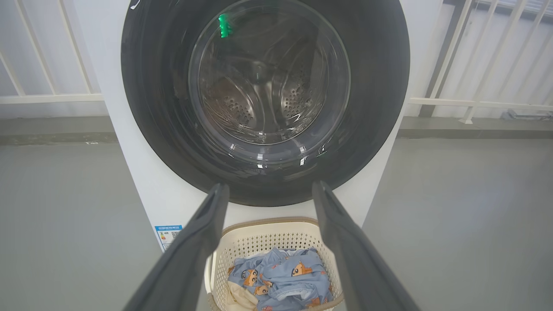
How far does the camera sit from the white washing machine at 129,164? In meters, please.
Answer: 0.427
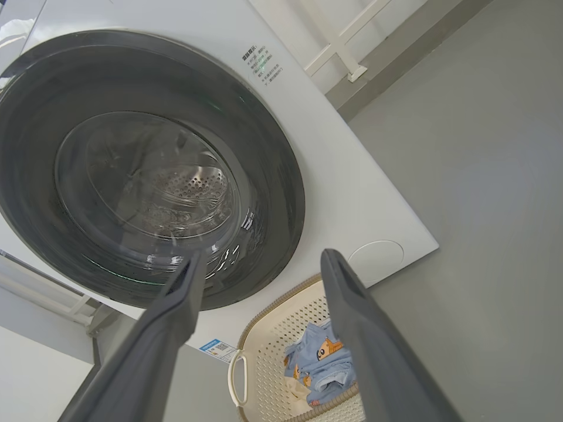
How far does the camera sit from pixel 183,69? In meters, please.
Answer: 0.299
